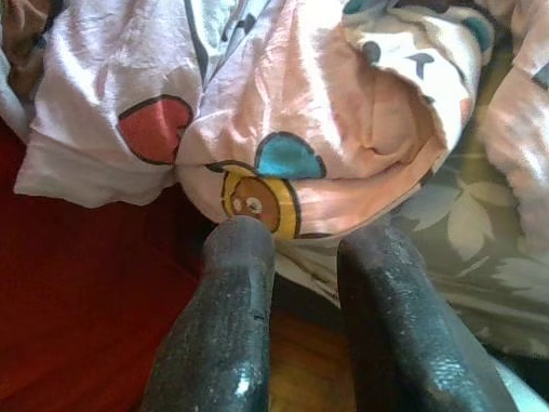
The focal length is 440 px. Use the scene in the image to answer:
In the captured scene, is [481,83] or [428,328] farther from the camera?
[481,83]

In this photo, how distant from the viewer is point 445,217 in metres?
0.32

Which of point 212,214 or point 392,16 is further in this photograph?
point 212,214

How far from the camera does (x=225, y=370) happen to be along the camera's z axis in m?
0.06

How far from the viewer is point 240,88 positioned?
1.111ft

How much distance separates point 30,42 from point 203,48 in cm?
13.3

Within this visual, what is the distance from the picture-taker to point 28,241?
409 millimetres

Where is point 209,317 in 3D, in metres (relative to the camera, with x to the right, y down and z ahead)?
(-0.010, 0.016, 0.063)

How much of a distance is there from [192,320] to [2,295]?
0.42m

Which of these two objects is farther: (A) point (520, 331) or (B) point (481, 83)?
(A) point (520, 331)

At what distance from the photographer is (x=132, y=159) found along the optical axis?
343 mm

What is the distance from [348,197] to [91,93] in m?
0.20

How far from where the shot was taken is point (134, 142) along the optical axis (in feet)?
1.10

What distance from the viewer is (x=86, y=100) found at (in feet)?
1.02

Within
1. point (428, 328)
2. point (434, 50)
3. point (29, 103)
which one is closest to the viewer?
point (428, 328)

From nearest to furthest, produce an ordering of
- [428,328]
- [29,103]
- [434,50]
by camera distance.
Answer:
[428,328] < [434,50] < [29,103]

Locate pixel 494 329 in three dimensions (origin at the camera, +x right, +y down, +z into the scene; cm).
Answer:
(20.6, 11.6, 40.4)

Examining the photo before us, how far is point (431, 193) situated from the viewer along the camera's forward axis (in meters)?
0.31

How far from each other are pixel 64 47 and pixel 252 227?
28.9cm

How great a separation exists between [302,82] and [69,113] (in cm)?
16.7

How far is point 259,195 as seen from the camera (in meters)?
0.32

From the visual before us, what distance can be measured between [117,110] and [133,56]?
40 millimetres

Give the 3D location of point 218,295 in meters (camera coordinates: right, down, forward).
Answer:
(-0.009, 0.014, 0.067)
